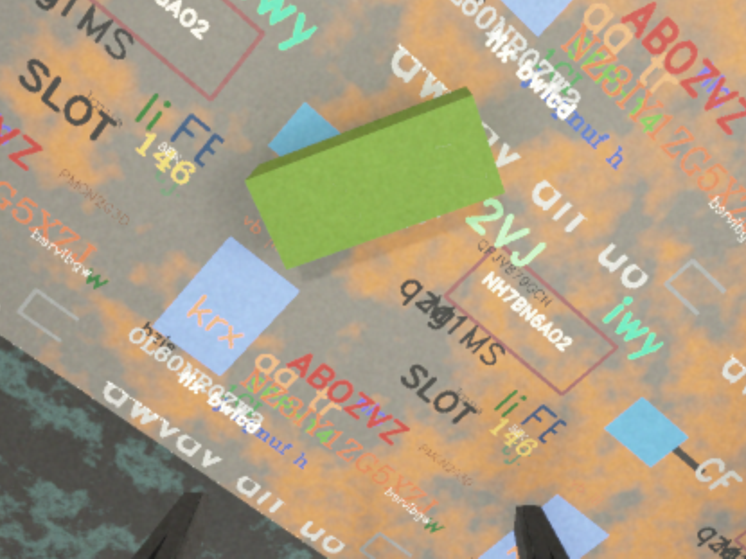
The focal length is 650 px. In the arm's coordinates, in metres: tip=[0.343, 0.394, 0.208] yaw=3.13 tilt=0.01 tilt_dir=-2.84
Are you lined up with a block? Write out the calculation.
Block: pixel (376, 178)
Going straight down, the gripper lands at: (384, 229)
Error right in the image ≈ -0.003 m
Error up in the image ≈ 0.031 m
Image right, in the arm's axes = (cos(yaw), sin(yaw)) = (cos(3.13), sin(3.13)) = (-1.000, 0.012)
Image up, in the arm's axes = (-sin(yaw), cos(yaw)) = (-0.012, -1.000)
Move = error right × image right + error up × image up = -0.003 × (-1.000, 0.012) + 0.031 × (-0.012, -1.000) = (0.003, -0.031) m
Goal = tip + move = (0.343, 0.394) + (0.003, -0.031) = (0.346, 0.363) m
Length of the move = √(0.003² + (-0.031)²) = 0.031 m
Lined up (within 0.02 m)? 0.031 ≥ 0.02, so no
